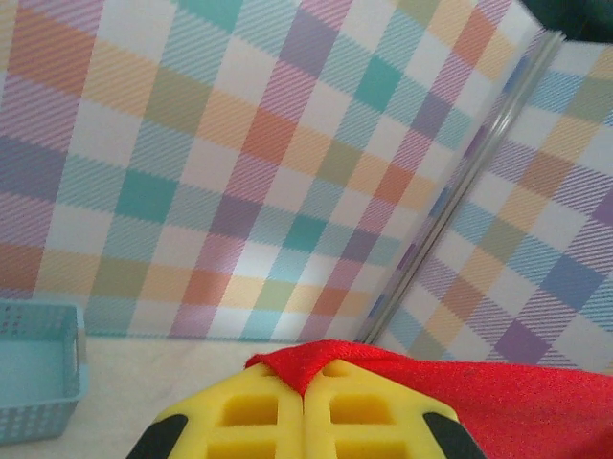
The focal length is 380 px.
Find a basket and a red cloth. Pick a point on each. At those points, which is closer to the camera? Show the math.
Basket: at (43, 363), depth ~ 61.4 cm
Red cloth: at (522, 411), depth ~ 11.2 cm
Depths: 11.2 < 61.4
Closer to the camera: red cloth
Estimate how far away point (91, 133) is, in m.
0.575
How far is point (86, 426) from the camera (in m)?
0.561
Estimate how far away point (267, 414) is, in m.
0.072
